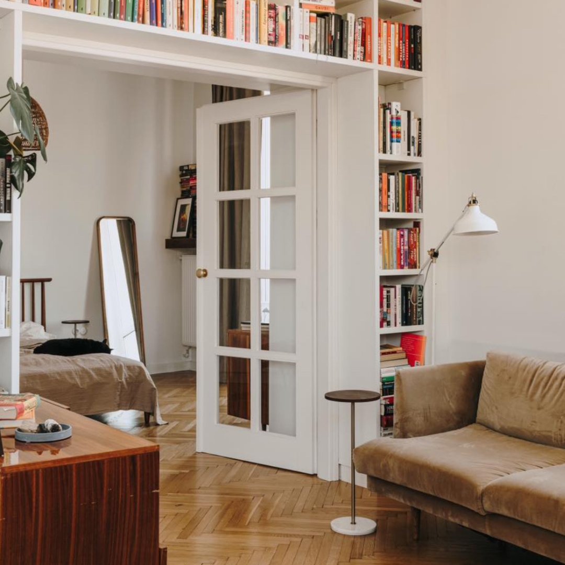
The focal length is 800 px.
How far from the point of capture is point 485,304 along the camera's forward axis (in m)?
4.21

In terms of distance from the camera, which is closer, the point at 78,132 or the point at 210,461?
the point at 210,461

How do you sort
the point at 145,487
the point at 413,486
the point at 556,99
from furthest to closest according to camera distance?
the point at 556,99 → the point at 413,486 → the point at 145,487

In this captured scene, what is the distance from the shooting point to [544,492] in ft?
8.77

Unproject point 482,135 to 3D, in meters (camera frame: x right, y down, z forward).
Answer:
(1.06, -0.78, 4.23)

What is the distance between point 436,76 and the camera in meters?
4.44

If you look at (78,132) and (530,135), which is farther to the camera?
(78,132)

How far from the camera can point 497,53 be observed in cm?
414

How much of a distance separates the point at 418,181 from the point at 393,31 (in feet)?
2.69

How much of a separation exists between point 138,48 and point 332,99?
3.85 feet

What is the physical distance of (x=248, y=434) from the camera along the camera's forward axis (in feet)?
15.5

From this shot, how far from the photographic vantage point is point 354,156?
4312mm

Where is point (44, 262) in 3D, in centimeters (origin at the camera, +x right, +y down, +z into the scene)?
(-226, -19, 755)

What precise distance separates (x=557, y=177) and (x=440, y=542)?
180cm

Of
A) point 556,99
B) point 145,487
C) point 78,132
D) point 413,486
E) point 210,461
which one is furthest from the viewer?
point 78,132

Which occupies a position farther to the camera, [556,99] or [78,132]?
[78,132]

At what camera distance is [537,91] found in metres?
3.93

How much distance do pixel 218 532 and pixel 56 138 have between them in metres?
5.17

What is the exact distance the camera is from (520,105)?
158 inches

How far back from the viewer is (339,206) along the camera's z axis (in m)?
4.41

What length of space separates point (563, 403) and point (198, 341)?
2.38 metres

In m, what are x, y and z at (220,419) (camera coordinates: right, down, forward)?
(-0.38, 0.84, 4.88)

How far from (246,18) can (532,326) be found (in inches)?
80.5
